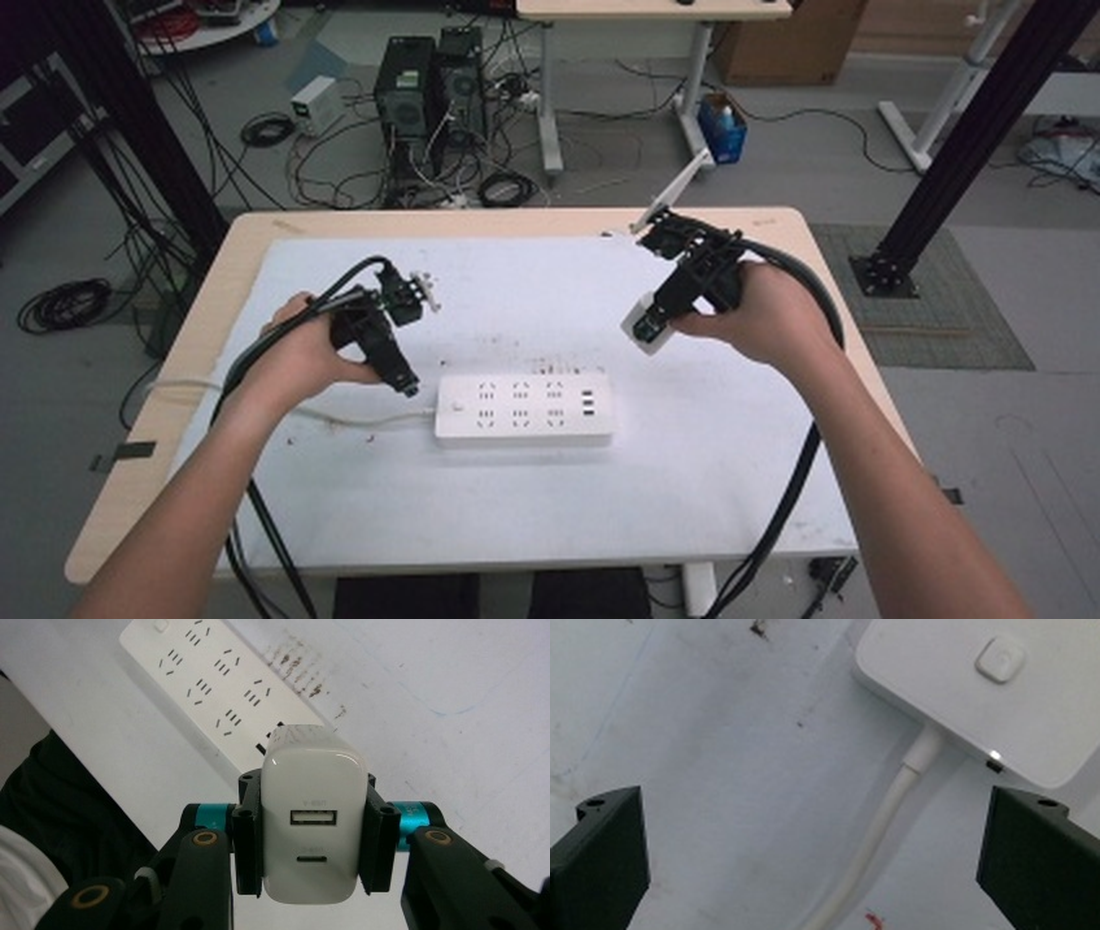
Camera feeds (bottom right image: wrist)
Q: Where along the depth axis is the point at (x=917, y=848), counting from the camera? (Unit: inches) Just the number.
A: 7.6
Q: the depth at the point at (x=1055, y=644)? (Unit: inches) Just the number.
A: 6.1
Q: Find the distance between the point at (x=800, y=739) and the camera. (Unit: inches) Just the number.
A: 7.5
Q: In terms of depth, which comes first from the camera: the point at (x=612, y=702) or the point at (x=1092, y=653)?
A: point at (x=1092, y=653)
Q: What distance separates the point at (x=1032, y=727) from the camera? (Unit: inches) Just the number.
A: 6.2
Q: what depth is the point at (x=955, y=856) at
(Unit: inches) Just the number.
A: 7.6
Q: Based on this photo, what's the distance between the point at (x=955, y=856) and the point at (x=1092, y=653)? (Unit: inches) Just the number.
A: 3.4
Q: Determine the distance from the point at (x=612, y=702) to the point at (x=917, y=848). (Unit: inches) Just the number.
A: 5.8
